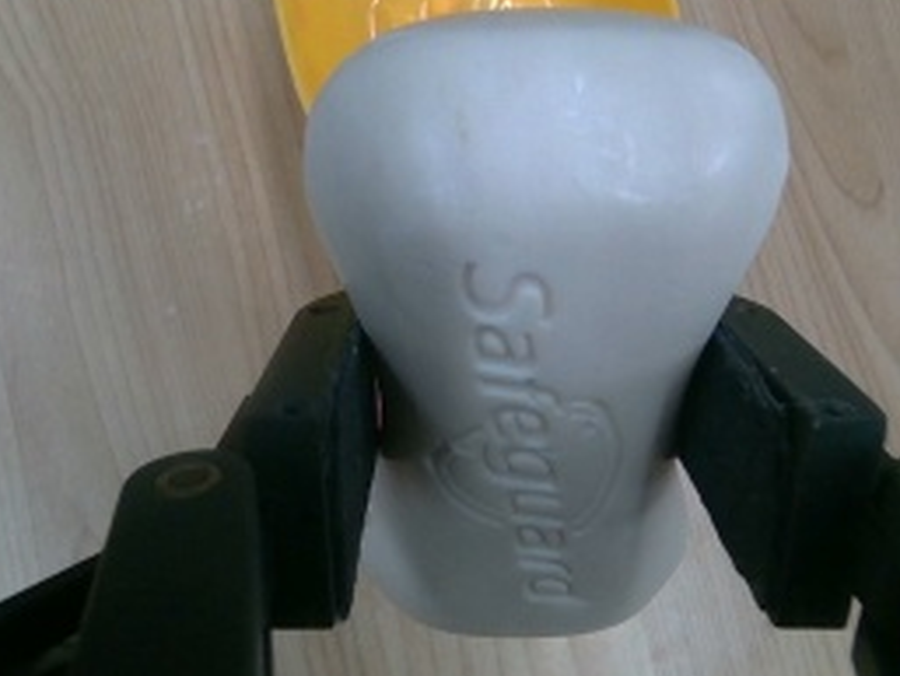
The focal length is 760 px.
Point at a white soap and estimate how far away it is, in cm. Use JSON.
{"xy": [548, 145], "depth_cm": 7.0}
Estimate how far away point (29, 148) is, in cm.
19.1
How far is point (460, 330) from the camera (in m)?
0.077
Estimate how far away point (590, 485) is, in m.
0.086
